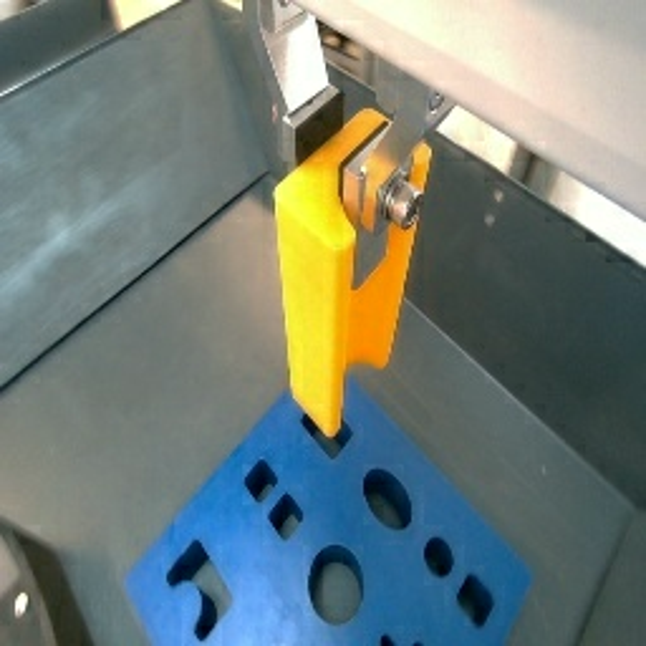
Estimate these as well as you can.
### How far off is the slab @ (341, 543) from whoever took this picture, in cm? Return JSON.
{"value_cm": 31}

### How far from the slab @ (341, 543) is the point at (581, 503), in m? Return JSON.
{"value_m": 0.24}

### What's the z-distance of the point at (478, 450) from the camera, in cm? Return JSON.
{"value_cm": 40}

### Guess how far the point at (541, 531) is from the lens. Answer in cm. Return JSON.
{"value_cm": 36}

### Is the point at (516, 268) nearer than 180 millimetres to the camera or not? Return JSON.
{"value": false}

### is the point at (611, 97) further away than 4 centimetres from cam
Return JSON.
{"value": true}

